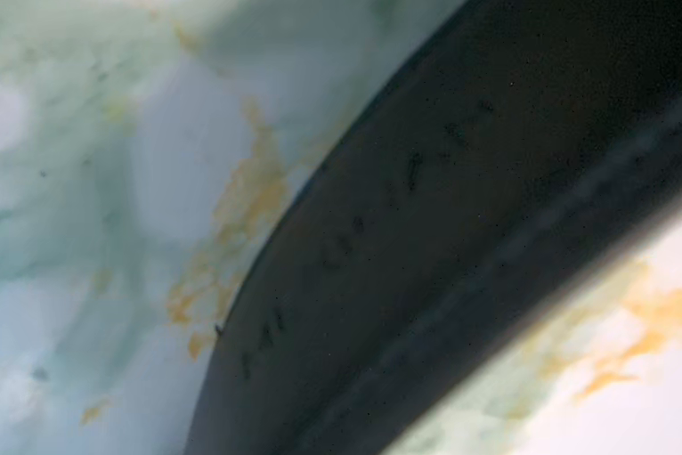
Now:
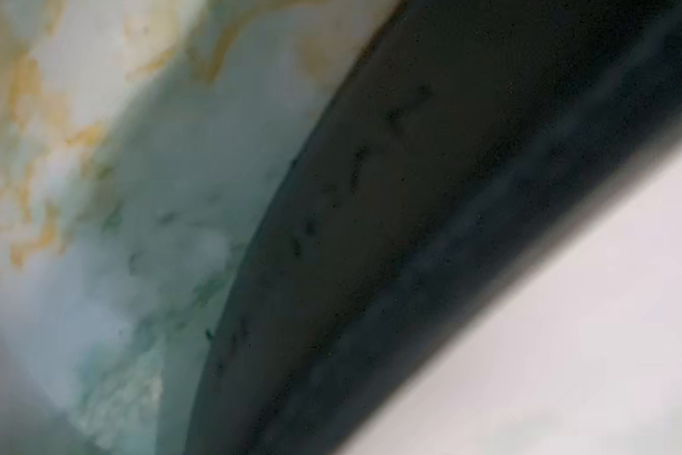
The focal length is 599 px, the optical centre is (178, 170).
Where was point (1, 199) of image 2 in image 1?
[195, 291]
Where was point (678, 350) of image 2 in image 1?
out of view
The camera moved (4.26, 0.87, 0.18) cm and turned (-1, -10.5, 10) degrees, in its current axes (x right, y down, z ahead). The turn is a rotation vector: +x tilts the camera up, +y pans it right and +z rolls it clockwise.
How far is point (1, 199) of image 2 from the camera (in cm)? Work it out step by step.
In image 1: (195, 291)
Lens distortion: small
With the camera's turn undone = (195, 291) rotated by (1, 10.5, -10) degrees = (326, 269)
Shift in x = 326 - 1 = 325 px
Pixels from centre = 326 - 178 = 148 px
Depth = (focal length * move right - pixels from centre * move ahead) / shift = (599 * 4.26 - 148 * 0.18) / 325 = (2551.74 - 26.64) / 325 = 2525.1 / 325 = 7.8 cm
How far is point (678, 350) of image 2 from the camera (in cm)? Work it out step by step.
In image 1: out of view, so can't triangulate
Depth by eye: about 7.5 cm
